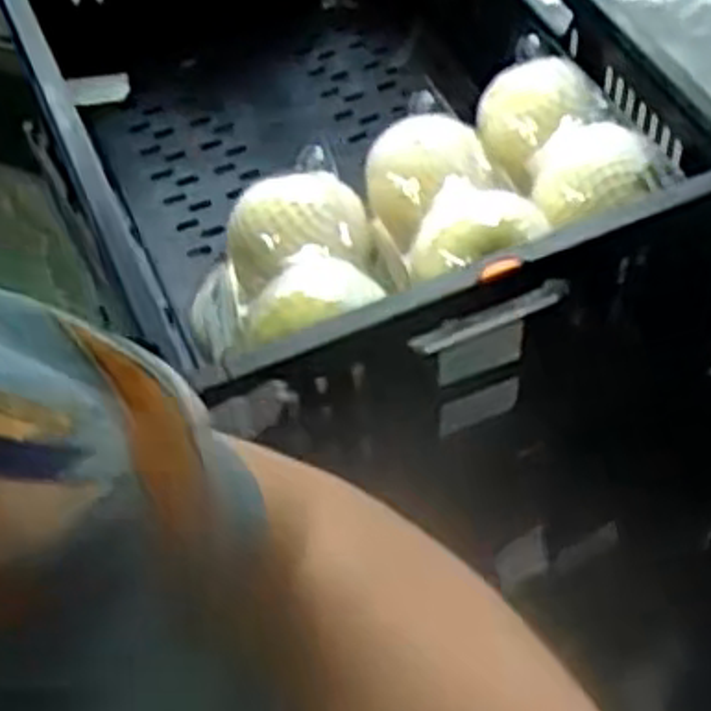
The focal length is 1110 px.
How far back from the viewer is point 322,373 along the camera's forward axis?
64.2 centimetres

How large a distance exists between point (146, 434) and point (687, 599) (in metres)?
0.909

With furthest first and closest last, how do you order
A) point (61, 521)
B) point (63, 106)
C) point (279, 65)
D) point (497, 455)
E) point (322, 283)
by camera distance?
point (279, 65) > point (63, 106) > point (497, 455) > point (322, 283) > point (61, 521)

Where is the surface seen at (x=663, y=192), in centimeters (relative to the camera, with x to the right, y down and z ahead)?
(19.7, -10.4, 69.3)

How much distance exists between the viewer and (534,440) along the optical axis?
2.726 feet

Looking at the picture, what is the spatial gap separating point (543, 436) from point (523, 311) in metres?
0.180

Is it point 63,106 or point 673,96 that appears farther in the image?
point 63,106

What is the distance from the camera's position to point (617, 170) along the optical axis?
733mm

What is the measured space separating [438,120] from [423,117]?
0.048 ft

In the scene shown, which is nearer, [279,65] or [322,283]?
[322,283]

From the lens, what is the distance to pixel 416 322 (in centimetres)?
63.1

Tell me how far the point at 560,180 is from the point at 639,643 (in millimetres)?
588

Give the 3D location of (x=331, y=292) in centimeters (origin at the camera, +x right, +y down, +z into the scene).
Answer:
(-1.5, -4.0, 70.2)

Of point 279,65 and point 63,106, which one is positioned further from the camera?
point 279,65

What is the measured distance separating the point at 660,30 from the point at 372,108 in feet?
0.915

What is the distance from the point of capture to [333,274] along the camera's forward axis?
0.706m

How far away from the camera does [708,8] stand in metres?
0.991

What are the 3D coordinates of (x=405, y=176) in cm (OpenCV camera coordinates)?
(3.3, -12.1, 74.4)

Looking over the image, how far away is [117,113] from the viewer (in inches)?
38.30

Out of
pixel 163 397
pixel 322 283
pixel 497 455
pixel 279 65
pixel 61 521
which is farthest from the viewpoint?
pixel 279 65

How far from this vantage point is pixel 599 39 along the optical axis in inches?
31.35

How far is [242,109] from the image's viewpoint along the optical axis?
103.5 cm

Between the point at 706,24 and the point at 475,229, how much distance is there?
0.444 metres
